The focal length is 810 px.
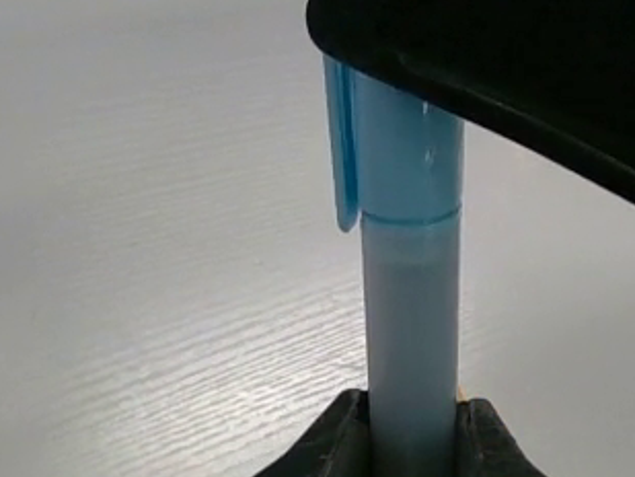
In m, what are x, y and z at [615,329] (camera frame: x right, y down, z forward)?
(0.137, 0.042, 0.355)

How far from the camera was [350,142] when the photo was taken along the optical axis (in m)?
0.118

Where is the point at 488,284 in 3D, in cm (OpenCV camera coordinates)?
(7.6, 2.1, 35.3)

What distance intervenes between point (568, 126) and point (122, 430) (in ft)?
0.764

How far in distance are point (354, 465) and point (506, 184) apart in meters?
0.302

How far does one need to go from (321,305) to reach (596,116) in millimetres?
245

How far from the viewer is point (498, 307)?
34.8 cm

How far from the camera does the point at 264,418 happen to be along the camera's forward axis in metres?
0.301

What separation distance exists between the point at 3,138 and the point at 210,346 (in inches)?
4.61

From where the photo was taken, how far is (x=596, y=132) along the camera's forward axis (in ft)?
0.304

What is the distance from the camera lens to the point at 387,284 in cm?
11.9

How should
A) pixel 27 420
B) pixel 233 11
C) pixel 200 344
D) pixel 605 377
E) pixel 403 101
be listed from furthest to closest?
1. pixel 233 11
2. pixel 605 377
3. pixel 200 344
4. pixel 27 420
5. pixel 403 101

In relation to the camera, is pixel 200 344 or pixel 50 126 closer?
pixel 200 344

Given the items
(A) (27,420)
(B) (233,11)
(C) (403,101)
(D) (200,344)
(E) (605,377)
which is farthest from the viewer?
(B) (233,11)

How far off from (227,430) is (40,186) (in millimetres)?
121

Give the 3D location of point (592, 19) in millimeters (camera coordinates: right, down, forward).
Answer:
(31, -25, 90)

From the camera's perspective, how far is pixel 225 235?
1.114 ft

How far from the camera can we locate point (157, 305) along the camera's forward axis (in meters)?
0.318

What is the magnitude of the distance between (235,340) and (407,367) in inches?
7.89

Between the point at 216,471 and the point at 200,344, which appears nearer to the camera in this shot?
the point at 216,471

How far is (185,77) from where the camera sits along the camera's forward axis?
0.379 metres

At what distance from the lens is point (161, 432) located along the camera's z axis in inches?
11.49

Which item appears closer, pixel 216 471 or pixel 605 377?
pixel 216 471
